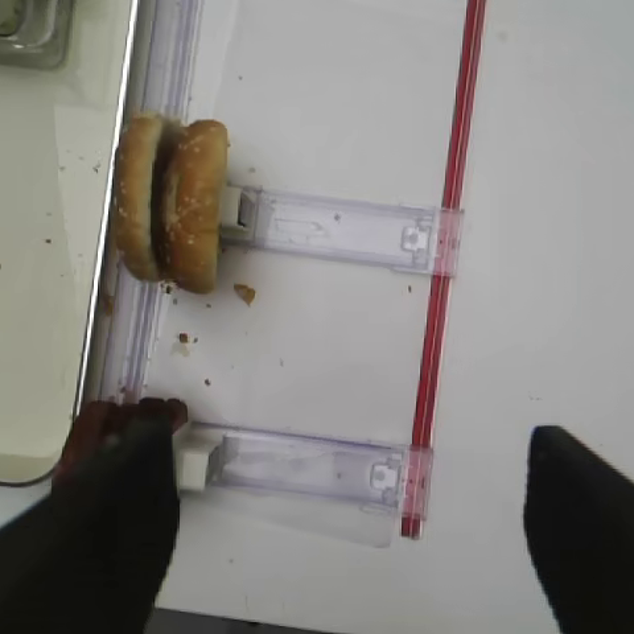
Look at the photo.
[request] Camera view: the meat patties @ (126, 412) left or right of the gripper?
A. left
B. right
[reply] A.
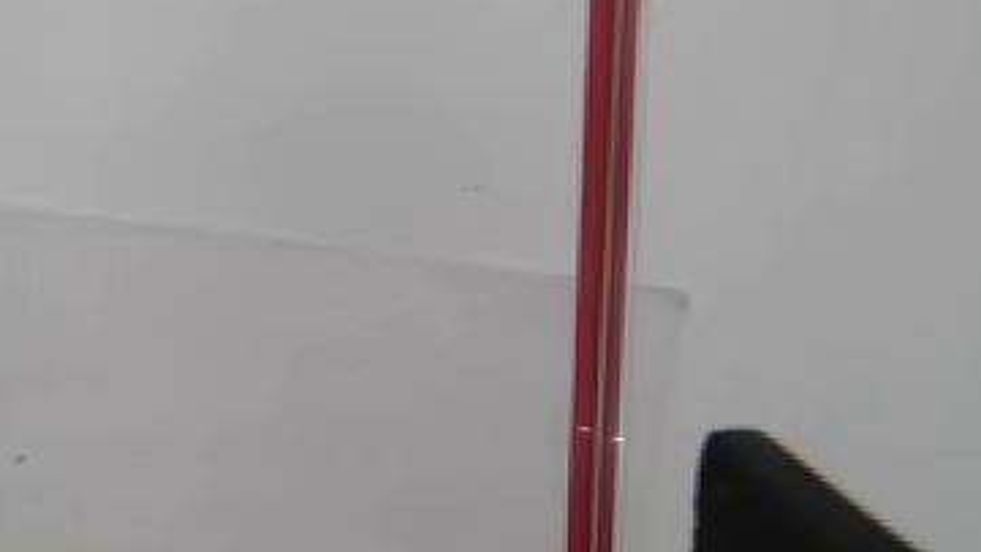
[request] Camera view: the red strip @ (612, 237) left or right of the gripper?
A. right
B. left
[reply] A.
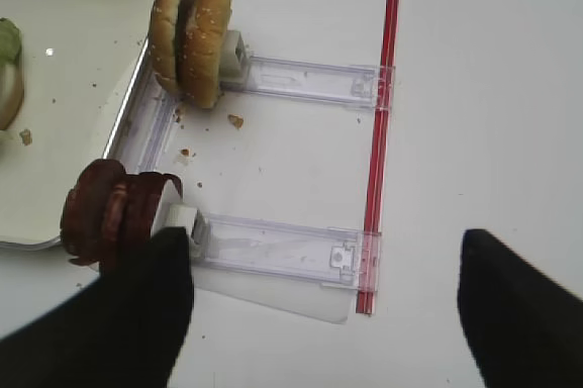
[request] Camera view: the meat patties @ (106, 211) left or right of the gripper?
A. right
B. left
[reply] B.
